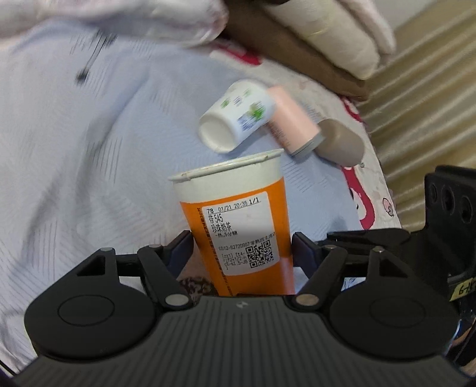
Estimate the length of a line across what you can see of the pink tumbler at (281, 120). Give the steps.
Actual size ≈ 6.2 cm
Edge pixels: (270, 131), (300, 105)
Apparent size = √((300 − 270)² + (131 − 105)²) = 40 px
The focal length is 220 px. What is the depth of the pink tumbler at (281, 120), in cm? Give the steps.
Distance from the camera = focal length × actual size ÷ apparent size = 220 × 6.2 ÷ 40 = 34.1 cm
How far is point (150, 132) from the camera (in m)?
0.22
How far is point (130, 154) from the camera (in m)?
0.20
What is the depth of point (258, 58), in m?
0.50
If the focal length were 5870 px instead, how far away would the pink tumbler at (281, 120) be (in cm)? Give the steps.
Distance from the camera = focal length × actual size ÷ apparent size = 5870 × 6.2 ÷ 40 = 909.9 cm
